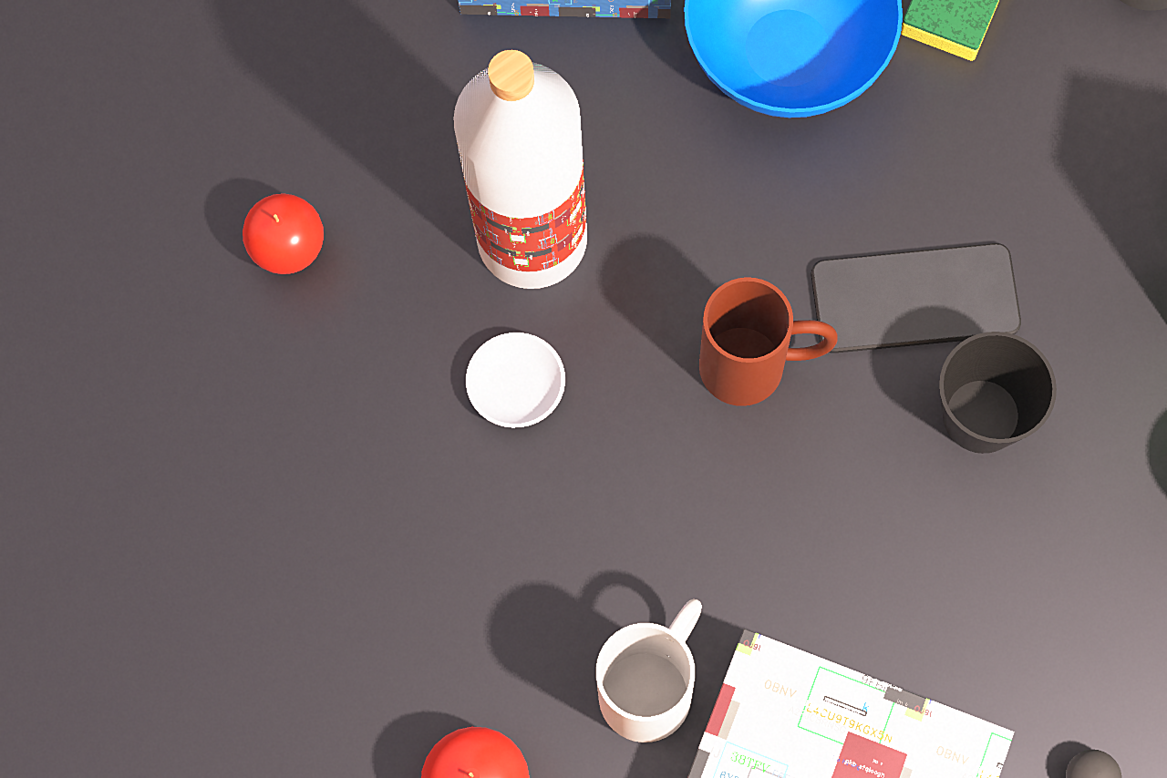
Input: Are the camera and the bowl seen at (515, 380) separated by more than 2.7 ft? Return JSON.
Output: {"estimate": true}
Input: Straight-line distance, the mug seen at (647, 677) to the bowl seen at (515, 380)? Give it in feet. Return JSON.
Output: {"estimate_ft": 0.8}
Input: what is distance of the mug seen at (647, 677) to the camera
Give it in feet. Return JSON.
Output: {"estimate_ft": 5.4}
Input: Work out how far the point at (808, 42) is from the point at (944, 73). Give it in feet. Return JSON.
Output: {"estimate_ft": 0.4}
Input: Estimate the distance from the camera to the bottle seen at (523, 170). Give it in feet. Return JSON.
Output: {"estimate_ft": 4.9}
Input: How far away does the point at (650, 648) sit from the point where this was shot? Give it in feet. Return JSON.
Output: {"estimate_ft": 5.3}
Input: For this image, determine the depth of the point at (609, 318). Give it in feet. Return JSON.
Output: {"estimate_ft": 5.6}
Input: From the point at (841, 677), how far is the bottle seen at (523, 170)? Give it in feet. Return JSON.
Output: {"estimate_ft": 1.4}
